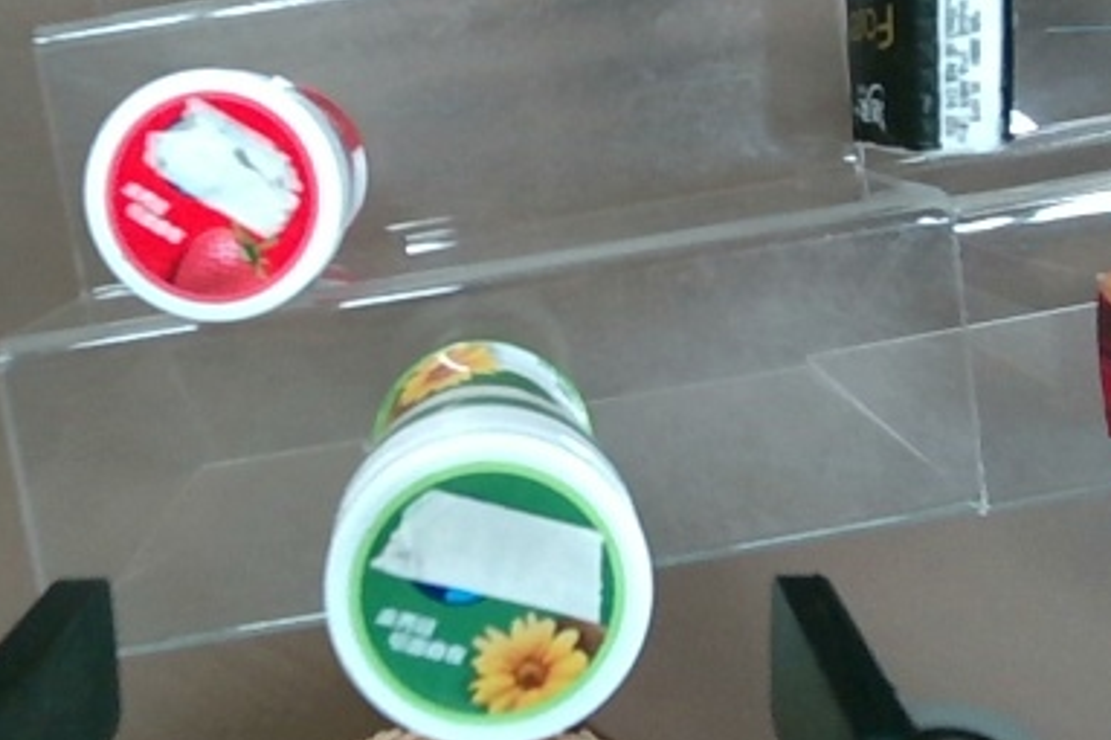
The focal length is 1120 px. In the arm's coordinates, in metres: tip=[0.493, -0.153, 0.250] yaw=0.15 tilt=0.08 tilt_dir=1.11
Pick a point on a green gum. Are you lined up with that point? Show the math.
Green gum: pixel (491, 570)
Where the gripper would land: (452, 522)
Offset right in the image: about 0.006 m
Offset up in the image: about -0.008 m
Image right, in the arm's axes = (cos(yaw), sin(yaw)) = (cos(0.15), sin(0.15)) = (0.989, 0.149)
Image up, in the arm's axes = (-sin(yaw), cos(yaw)) = (-0.149, 0.989)
Move = offset right * image right + offset up * image up = 0.006 * (0.989, 0.149) + (-0.008) * (-0.149, 0.989) = (0.007, -0.007) m
Target = tip + move = (0.493, -0.153) + (0.007, -0.007) = (0.500, -0.160) m
Distance to move = sqrt(0.007^2 + (-0.007)^2) = 0.010 m
Lined up (within 0.02 m)? 0.010 < 0.02, so yes
